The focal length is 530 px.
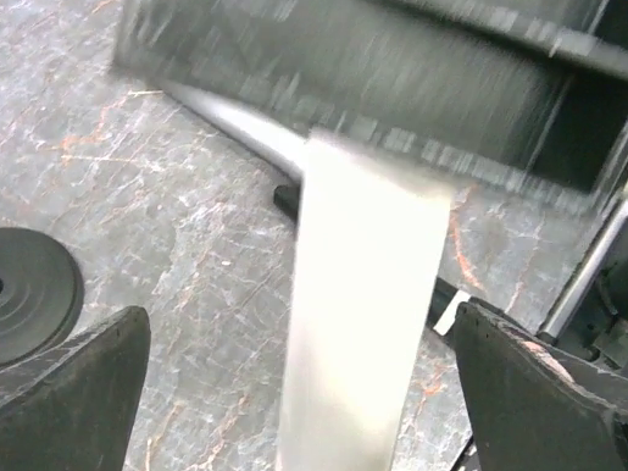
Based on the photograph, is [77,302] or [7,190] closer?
[77,302]

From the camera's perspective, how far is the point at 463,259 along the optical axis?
449 millimetres

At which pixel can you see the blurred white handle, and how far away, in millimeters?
(361,336), 113 millimeters

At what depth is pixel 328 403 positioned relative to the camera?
0.120 meters

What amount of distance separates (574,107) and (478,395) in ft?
0.234

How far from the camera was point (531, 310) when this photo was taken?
43.4 centimetres

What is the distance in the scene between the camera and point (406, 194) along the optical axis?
0.101 metres

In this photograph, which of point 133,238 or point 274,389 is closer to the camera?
point 274,389

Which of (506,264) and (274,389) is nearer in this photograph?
(274,389)

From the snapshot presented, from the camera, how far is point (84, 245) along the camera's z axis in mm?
407

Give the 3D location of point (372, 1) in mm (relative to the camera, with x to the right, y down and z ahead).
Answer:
(9, -37, 84)

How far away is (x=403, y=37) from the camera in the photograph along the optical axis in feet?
0.281

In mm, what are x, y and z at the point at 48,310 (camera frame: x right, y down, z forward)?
(-185, 52, 361)

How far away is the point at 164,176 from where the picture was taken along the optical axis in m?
0.448

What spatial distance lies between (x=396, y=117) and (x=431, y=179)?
1.9cm

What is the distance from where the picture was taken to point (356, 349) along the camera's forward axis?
0.114 metres

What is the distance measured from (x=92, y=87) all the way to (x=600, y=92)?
19.07 inches

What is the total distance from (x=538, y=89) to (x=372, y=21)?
3.1 cm
